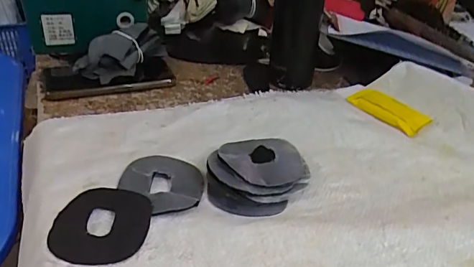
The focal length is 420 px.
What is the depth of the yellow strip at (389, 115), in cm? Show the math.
Opposite edges: (353, 93), (421, 128)
Actual span: about 9.8 cm
Span in pixels = sqrt((421 - 353)^2 + (128 - 93)^2) = 76 px
Distance from the camera = focal length * actual span / span in pixels = 420 * 9.8 / 76 = 54.2 cm
